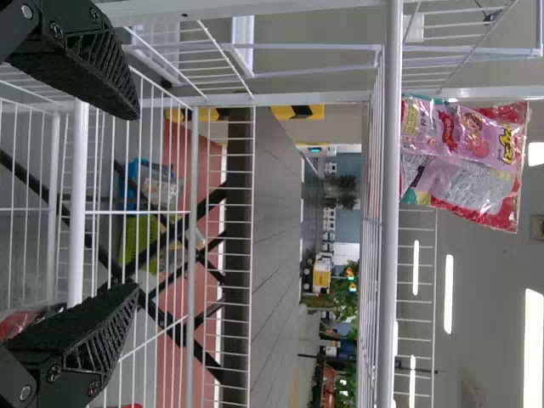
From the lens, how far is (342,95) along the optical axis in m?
0.497

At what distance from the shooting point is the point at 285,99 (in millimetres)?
516
